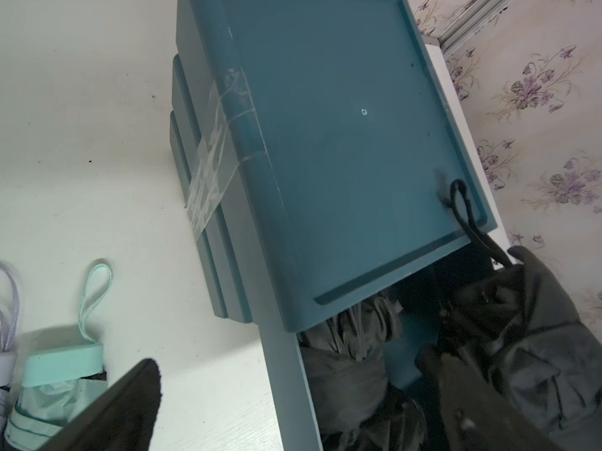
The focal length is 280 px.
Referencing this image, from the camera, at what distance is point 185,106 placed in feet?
0.690

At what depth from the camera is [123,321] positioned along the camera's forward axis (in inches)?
11.73

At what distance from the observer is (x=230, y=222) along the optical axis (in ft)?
0.608

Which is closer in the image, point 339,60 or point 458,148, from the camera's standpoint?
point 339,60

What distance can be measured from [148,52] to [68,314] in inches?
12.13

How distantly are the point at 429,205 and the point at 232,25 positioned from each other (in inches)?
6.62

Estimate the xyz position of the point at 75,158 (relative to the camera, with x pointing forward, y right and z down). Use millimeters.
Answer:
(308, -245, -69)

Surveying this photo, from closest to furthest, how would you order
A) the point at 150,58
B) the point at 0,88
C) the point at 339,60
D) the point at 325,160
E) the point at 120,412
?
1. the point at 120,412
2. the point at 325,160
3. the point at 339,60
4. the point at 0,88
5. the point at 150,58

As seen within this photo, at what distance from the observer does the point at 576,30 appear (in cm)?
53.7

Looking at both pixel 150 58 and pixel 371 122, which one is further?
pixel 150 58

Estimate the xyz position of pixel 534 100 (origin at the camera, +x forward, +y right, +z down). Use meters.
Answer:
(0.614, 0.523, -0.263)

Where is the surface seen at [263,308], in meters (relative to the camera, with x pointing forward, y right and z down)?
(0.166, -0.022, 0.045)

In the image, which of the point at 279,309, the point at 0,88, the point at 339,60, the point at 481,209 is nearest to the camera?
the point at 279,309

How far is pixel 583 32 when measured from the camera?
1.736 feet

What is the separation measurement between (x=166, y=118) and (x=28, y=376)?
0.903 ft

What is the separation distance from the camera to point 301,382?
150 millimetres

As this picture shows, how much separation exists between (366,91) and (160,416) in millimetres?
344

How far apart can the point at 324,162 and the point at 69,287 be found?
284 millimetres

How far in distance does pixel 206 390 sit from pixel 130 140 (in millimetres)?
282

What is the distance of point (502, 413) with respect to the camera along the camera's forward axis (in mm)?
70

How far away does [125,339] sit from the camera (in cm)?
29.6

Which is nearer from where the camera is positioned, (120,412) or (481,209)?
(120,412)

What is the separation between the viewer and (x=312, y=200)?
0.159m
